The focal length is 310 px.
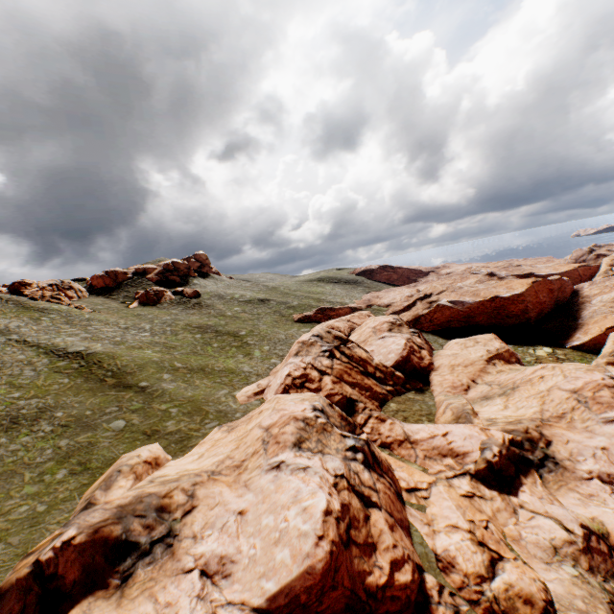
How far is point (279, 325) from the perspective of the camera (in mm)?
59344

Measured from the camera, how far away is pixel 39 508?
19.0 m

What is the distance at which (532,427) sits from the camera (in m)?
26.6

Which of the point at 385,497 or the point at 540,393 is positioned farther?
the point at 540,393

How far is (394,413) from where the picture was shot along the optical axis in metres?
32.5

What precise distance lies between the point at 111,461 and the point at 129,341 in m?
24.3

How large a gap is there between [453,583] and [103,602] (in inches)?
683

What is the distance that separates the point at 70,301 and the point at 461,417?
63.4 metres

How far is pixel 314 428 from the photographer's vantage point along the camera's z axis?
20.3 metres

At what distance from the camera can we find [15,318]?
43219 mm

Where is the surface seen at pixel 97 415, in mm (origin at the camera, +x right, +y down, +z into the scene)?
(-18969, 9854, 27781)

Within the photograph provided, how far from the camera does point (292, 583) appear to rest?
12.3m

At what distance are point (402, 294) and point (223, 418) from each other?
61473 millimetres

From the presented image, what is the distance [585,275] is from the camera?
78438 millimetres

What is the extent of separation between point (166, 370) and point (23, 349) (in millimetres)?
16382

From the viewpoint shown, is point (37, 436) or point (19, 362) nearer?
point (37, 436)

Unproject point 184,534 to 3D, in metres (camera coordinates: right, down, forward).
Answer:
(-6.37, 11.87, 15.99)

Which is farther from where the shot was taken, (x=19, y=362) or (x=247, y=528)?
(x=19, y=362)

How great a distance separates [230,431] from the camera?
25.2m

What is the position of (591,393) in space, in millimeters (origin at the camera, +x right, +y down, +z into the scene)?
(25205, 7693, 27203)

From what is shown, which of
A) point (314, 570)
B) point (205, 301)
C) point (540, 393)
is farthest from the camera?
point (205, 301)

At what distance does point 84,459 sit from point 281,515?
58.4 feet

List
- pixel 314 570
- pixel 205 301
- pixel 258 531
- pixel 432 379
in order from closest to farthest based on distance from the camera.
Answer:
pixel 314 570 → pixel 258 531 → pixel 432 379 → pixel 205 301
